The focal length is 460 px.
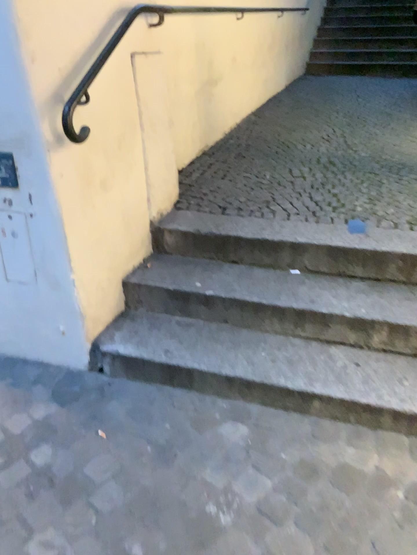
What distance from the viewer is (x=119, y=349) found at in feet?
6.04

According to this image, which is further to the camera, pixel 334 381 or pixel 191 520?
pixel 334 381

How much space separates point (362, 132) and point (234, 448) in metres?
3.14

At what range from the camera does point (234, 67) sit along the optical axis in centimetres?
380

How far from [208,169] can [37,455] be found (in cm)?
196

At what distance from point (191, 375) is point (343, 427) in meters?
0.58

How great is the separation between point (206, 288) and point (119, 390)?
539 mm

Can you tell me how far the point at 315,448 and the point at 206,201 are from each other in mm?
1408

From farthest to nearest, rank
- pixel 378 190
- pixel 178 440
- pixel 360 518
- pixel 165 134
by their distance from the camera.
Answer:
pixel 378 190
pixel 165 134
pixel 178 440
pixel 360 518

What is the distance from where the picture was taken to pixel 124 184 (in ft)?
6.58

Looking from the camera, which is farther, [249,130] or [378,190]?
[249,130]

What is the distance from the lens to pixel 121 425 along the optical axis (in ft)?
5.36

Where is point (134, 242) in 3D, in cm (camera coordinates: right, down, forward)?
(-33, -13, 213)

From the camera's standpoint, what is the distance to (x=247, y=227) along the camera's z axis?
216 cm

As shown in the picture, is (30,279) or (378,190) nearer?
(30,279)

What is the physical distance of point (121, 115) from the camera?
6.31 ft

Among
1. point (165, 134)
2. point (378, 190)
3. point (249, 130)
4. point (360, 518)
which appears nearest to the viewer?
point (360, 518)

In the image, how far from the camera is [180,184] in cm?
273

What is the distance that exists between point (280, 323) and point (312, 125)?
271 cm

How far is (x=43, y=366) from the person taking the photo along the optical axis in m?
1.95

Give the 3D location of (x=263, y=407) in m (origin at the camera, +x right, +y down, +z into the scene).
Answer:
(0.20, 0.49, 1.67)

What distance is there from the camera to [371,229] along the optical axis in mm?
2109

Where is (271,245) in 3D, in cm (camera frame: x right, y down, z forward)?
(28, -12, 207)
